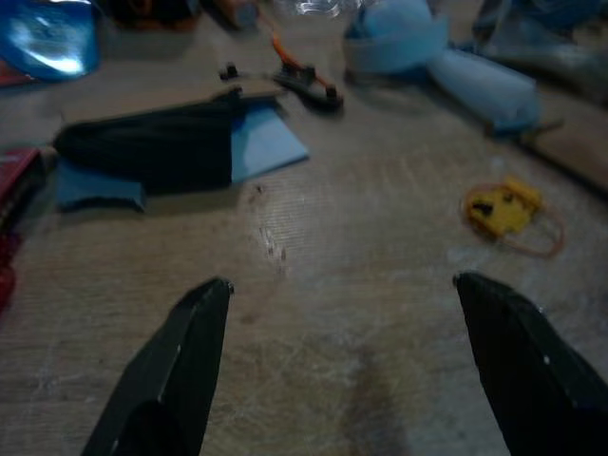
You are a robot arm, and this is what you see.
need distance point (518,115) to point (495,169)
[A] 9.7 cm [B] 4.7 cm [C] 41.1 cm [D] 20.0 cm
[B] 4.7 cm
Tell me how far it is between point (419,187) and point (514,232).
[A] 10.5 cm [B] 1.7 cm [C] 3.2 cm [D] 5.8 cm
[D] 5.8 cm
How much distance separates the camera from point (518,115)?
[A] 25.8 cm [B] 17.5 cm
[A] 25.8 cm
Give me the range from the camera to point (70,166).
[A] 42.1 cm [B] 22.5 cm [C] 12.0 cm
[B] 22.5 cm
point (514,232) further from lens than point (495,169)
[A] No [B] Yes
[A] No
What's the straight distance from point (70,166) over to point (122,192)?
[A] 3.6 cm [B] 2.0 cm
[A] 3.6 cm
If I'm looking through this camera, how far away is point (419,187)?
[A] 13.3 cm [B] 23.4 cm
[B] 23.4 cm
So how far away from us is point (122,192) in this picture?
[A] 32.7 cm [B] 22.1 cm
[B] 22.1 cm
